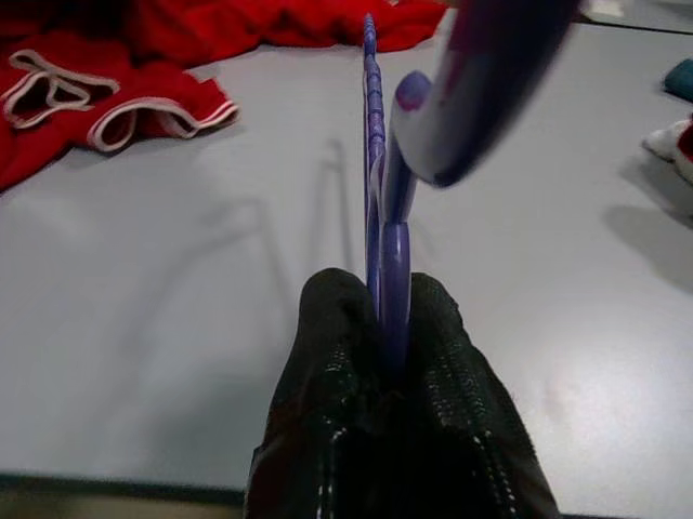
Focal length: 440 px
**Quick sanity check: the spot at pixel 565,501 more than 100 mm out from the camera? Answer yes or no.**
Yes

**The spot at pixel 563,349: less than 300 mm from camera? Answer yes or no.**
Yes

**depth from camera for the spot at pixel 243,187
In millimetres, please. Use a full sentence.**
The distance from the camera to the spot at pixel 243,187 is 270 mm.

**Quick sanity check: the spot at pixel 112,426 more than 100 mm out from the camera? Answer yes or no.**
Yes

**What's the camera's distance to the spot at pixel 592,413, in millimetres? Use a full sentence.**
The spot at pixel 592,413 is at a depth of 181 mm.

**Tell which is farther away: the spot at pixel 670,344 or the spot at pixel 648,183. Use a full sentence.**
Between the spot at pixel 670,344 and the spot at pixel 648,183, the greater distance from the camera belongs to the spot at pixel 648,183.

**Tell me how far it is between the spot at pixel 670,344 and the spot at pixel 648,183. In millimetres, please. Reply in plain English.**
Straight-line distance, the spot at pixel 670,344 to the spot at pixel 648,183: 169 mm.

